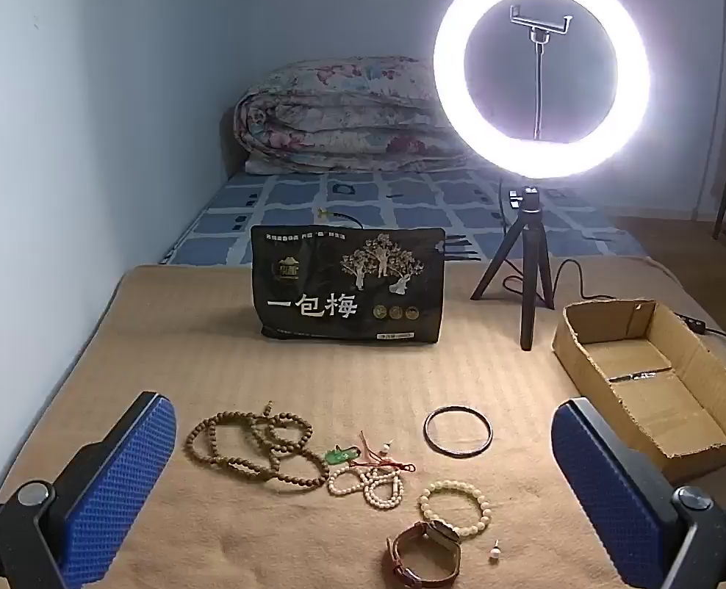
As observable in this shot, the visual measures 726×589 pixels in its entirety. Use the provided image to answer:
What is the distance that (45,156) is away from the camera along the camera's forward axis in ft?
1.47

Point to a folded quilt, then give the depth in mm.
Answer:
[343, 116], 1207 mm

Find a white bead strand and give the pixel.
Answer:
(369,483)

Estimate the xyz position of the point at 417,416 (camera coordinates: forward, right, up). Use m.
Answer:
(0.470, 0.057, -0.131)

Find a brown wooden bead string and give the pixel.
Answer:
[251,452]

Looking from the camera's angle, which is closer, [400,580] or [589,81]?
[400,580]

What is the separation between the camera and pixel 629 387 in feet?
1.57

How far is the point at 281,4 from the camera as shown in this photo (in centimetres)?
142.5

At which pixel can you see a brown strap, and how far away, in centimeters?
(425, 557), 32.6 centimeters

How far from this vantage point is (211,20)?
99.4 cm

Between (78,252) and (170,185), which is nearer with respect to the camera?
(78,252)

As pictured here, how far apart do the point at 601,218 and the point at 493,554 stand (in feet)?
3.06

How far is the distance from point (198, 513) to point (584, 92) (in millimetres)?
611

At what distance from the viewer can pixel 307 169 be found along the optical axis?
1.27m

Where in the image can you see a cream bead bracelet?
(455, 509)

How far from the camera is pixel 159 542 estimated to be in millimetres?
323

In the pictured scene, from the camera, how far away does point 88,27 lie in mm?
483

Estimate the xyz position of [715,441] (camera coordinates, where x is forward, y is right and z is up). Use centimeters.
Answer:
(37.7, 39.7, -17.3)

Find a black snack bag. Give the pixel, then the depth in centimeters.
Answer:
(348,285), 55.9 centimeters

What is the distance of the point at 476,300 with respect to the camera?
0.67 metres

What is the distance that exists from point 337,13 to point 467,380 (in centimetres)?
149.3

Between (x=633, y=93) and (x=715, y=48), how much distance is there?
1941 mm

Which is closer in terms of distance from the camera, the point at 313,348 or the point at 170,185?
the point at 313,348
